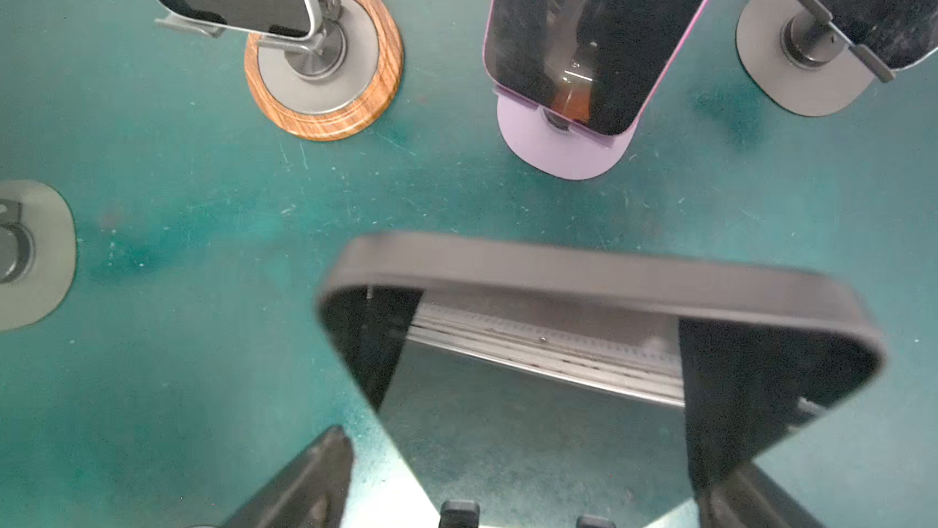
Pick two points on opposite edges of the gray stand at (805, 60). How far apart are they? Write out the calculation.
Actual size ≈ 8.1 cm
Edges: (747, 4), (850, 102)
Apparent size = sqrt((850 - 747)^2 + (102 - 4)^2) = 142 px
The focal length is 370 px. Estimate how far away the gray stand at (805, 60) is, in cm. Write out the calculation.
Depth = focal length * actual size / apparent size = 370 * 8.1 / 142 = 21.1 cm
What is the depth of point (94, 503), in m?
0.21
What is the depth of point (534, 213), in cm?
21.8
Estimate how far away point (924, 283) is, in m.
0.21
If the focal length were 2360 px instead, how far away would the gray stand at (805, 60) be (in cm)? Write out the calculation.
Depth = focal length * actual size / apparent size = 2360 * 8.1 / 142 = 134.6 cm
